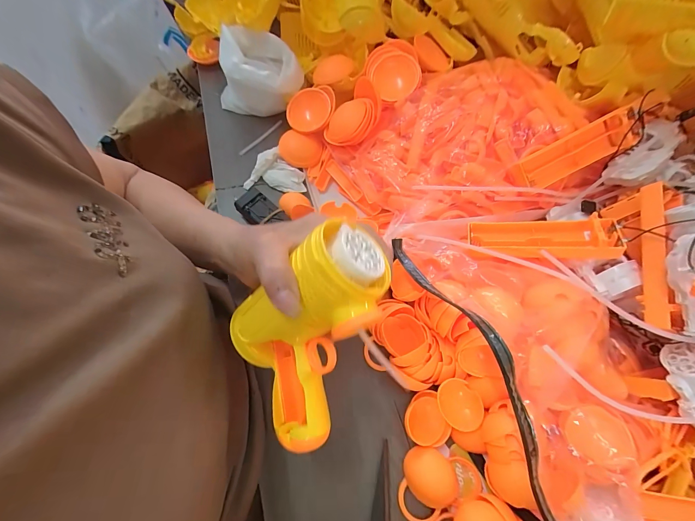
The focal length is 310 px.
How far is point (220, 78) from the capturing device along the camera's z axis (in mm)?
473

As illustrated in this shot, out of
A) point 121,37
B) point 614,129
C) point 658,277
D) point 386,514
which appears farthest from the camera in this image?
point 121,37

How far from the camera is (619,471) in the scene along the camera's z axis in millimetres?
227

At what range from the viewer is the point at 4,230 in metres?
0.146

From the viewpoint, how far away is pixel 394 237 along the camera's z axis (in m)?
0.302

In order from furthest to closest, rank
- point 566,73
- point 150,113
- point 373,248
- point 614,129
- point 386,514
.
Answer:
1. point 150,113
2. point 566,73
3. point 614,129
4. point 386,514
5. point 373,248

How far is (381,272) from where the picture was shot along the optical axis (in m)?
0.193

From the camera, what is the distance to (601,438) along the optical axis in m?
0.223

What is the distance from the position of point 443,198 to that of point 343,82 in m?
0.199

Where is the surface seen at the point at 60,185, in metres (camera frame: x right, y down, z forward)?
(-0.171, -0.045, 0.187)

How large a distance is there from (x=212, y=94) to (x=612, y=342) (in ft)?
1.815

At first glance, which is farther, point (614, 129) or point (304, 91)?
point (304, 91)

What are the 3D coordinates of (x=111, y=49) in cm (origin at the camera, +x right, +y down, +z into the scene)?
(-81.8, -73.1, 108.3)

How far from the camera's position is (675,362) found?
219mm

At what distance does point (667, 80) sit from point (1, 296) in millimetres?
519

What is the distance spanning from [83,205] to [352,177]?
0.250 metres

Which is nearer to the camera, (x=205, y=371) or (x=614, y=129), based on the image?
(x=205, y=371)

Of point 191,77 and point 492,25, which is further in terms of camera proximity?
point 191,77

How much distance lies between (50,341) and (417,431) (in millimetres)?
252

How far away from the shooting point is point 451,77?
36.4 cm

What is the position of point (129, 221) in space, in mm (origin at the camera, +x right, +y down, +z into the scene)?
(-149, -27, 214)

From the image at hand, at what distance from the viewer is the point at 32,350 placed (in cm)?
13.9

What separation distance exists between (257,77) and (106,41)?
3.723 ft
